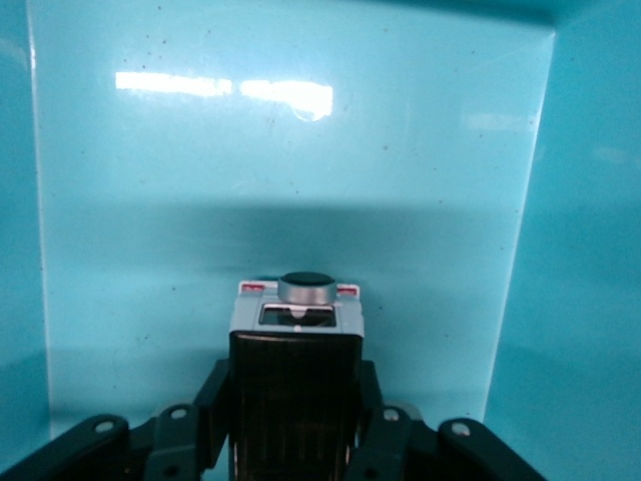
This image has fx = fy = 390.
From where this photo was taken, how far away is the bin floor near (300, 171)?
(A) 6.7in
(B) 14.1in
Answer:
(A) 6.7in
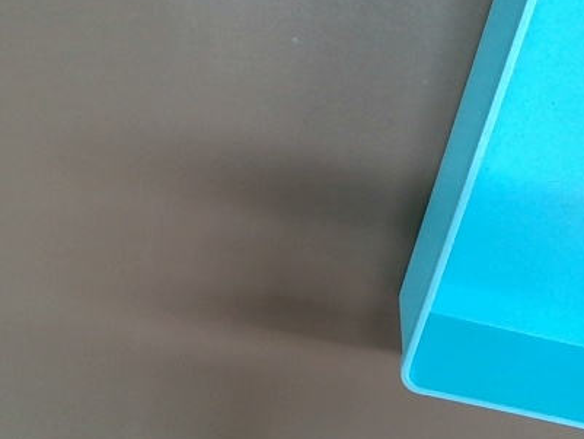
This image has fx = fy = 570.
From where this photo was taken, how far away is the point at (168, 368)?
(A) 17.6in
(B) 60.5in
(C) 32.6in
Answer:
(A) 17.6in
